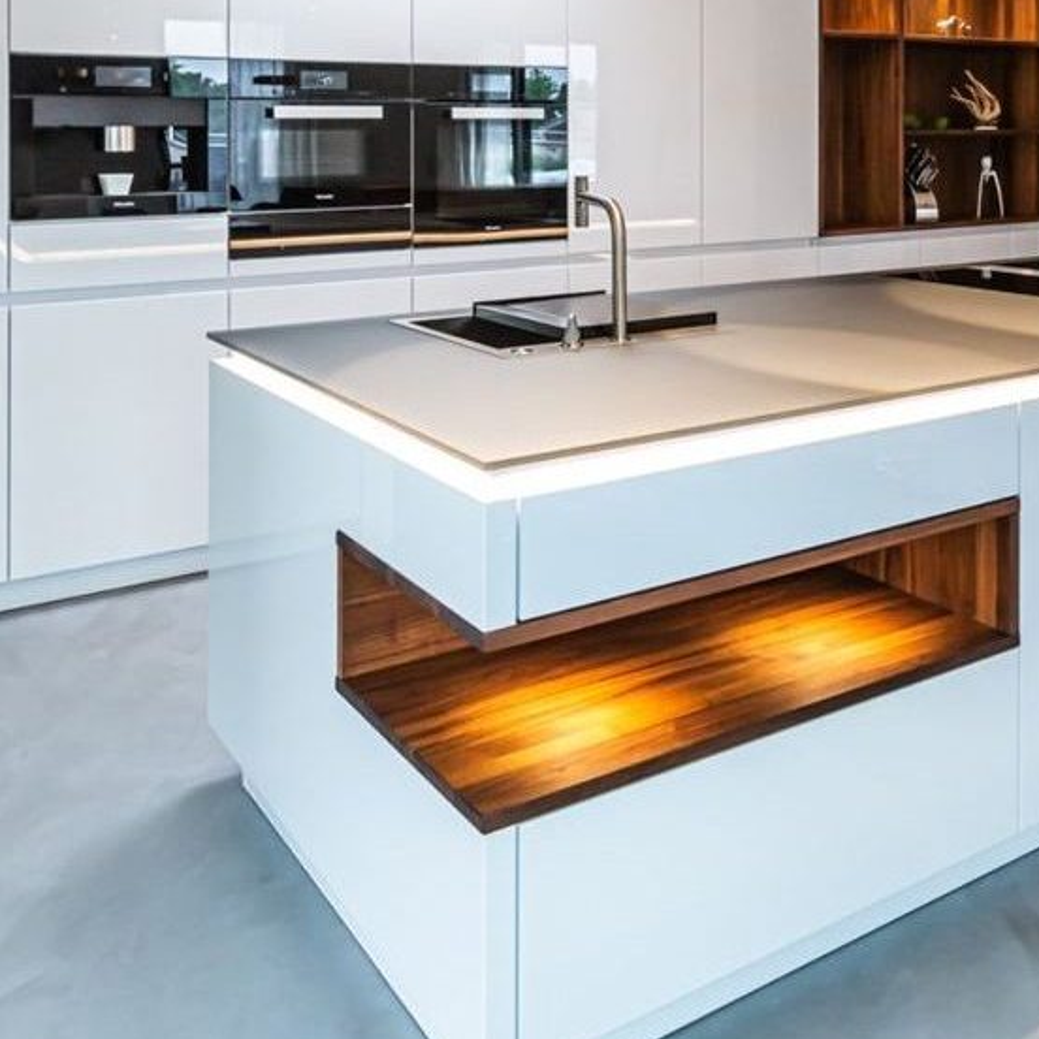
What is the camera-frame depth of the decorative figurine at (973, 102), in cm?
624.6
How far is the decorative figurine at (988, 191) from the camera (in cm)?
643.0
